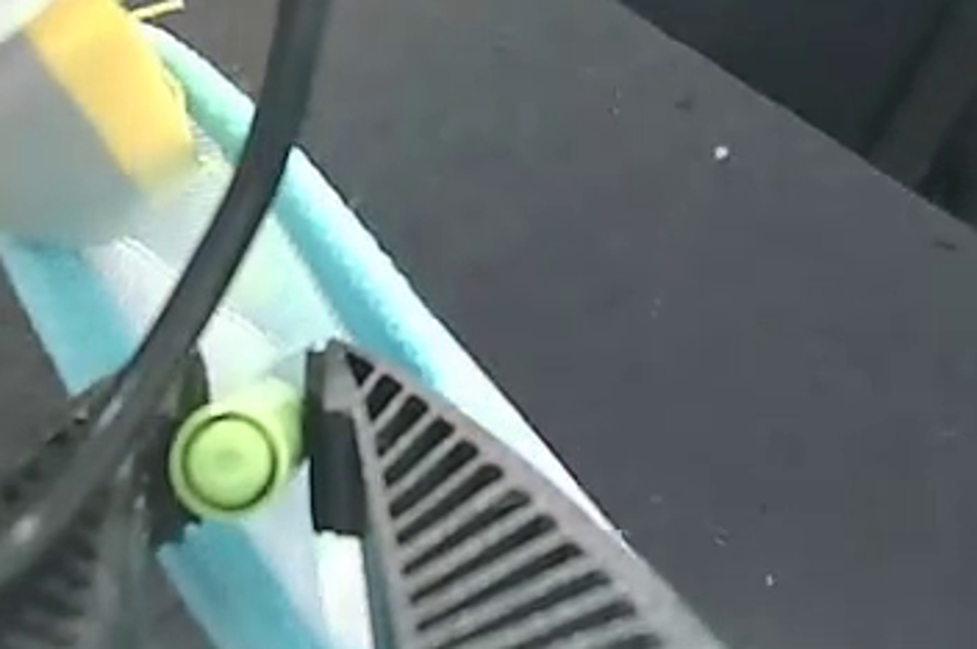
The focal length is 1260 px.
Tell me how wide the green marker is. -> About 0.6 inches
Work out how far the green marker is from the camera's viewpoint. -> About 4.8 inches
